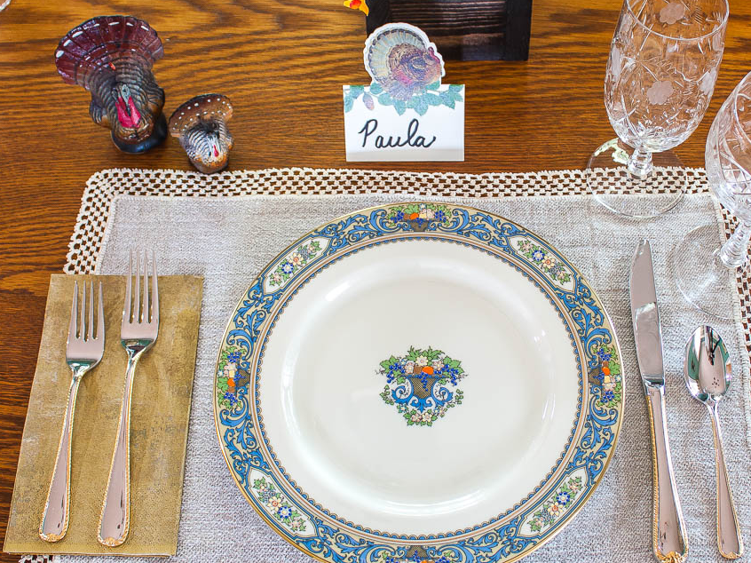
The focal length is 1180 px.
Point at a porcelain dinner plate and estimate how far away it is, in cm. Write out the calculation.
Position in the image: (420, 391)
Endpoints: (214, 405), (622, 380)
Size in pixels = √((622 - 214)² + (405 - 380)²) = 409 px
Actual size ≈ 26.4 cm
Distance = focal length · actual size / size in pixels = 1180 · 26.4 / 409 = 76.2 cm
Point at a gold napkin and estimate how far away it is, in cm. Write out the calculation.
Position in the image: (102, 423)
Endpoints: (75, 551), (161, 276)
Size in pixels = √((161 - 75)² + (551 - 276)²) = 288 px
Actual size ≈ 18.6 cm
Distance = focal length · actual size / size in pixels = 1180 · 18.6 / 288 = 76.2 cm
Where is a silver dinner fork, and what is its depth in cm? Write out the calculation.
Position in the image: (135, 348)
Endpoints: (111, 545), (146, 252)
Size in pixels = √((146 - 111)² + (545 - 252)²) = 295 px
Actual size ≈ 18.7 cm
Distance = focal length · actual size / size in pixels = 1180 · 18.7 / 295 = 74.8 cm
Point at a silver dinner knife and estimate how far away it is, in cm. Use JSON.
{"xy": [653, 387], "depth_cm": 76.1}
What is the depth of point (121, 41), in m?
0.85
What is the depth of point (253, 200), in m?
0.86
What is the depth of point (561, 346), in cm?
75.8
